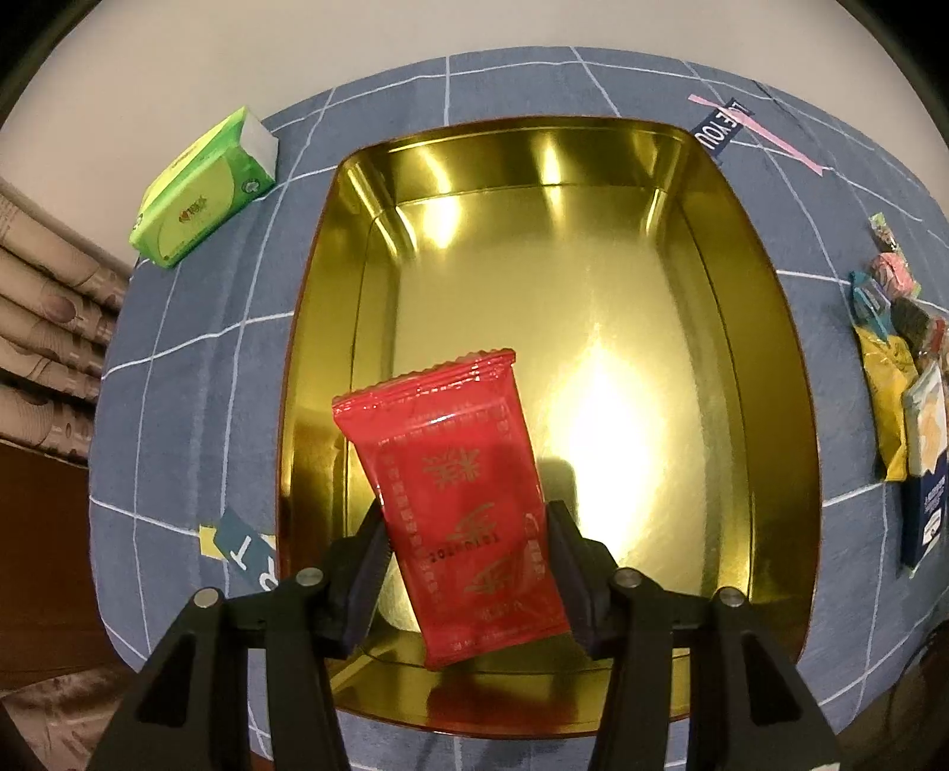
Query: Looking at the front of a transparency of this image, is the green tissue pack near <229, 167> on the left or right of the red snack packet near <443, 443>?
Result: left
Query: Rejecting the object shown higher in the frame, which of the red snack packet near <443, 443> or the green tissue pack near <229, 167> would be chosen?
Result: the red snack packet
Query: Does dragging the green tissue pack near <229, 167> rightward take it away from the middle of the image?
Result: no
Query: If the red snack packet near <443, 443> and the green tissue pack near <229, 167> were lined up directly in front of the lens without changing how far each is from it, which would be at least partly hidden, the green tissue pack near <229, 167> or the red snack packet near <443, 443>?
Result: the green tissue pack
